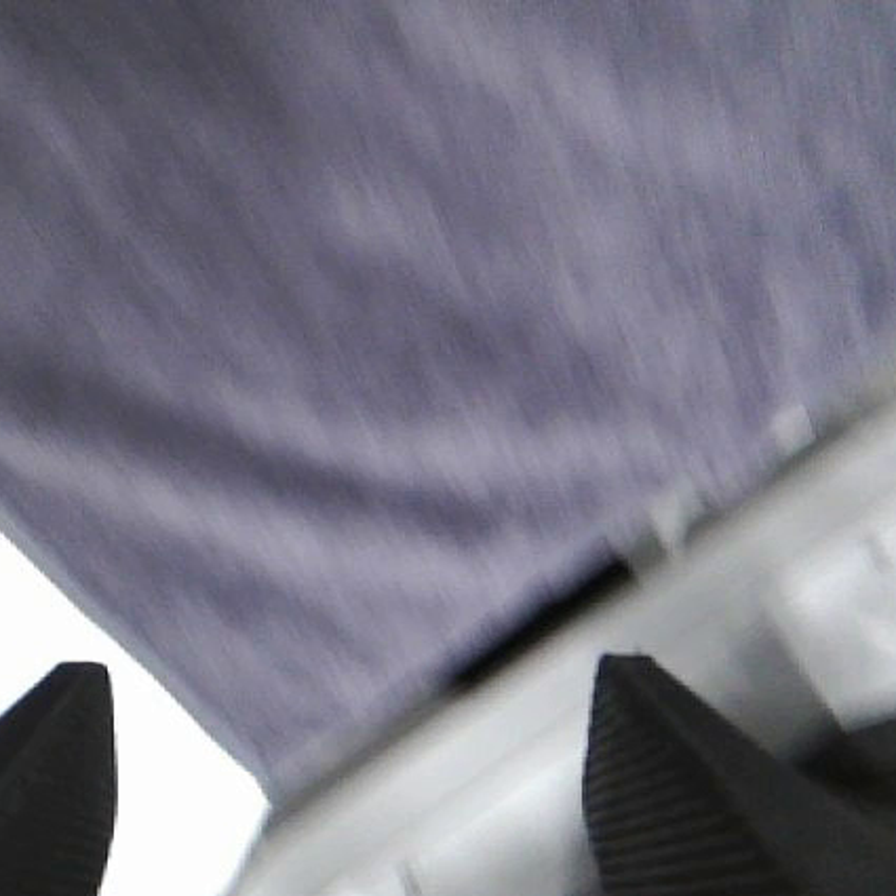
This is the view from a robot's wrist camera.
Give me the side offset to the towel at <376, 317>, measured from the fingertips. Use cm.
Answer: right: 0.9 cm
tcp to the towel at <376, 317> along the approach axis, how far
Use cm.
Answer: 16.7 cm
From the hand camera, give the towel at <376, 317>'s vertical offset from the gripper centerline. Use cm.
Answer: up: 1.1 cm
